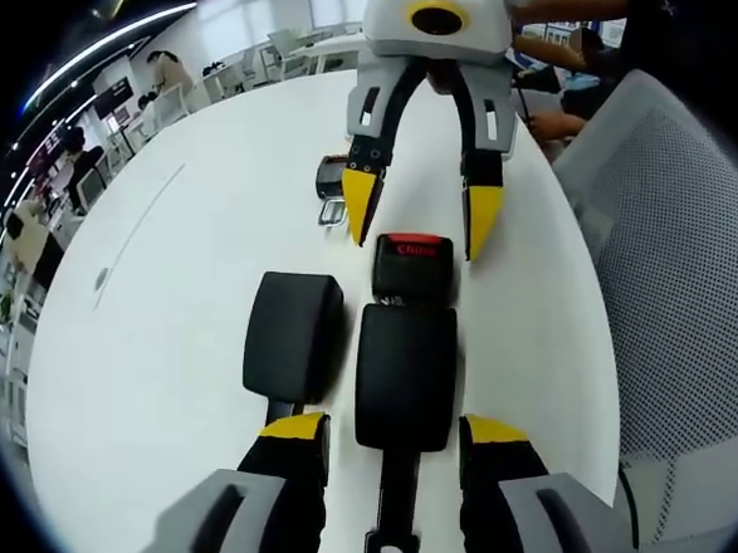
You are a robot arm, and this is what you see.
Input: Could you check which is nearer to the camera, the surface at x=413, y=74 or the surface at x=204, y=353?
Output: The surface at x=413, y=74.
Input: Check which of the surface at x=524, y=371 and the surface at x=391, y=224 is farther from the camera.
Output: The surface at x=391, y=224 is the more distant one.
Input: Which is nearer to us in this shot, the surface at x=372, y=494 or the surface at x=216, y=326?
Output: The surface at x=372, y=494, it seems.
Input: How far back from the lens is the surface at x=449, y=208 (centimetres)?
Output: It's about 22.9 cm away.
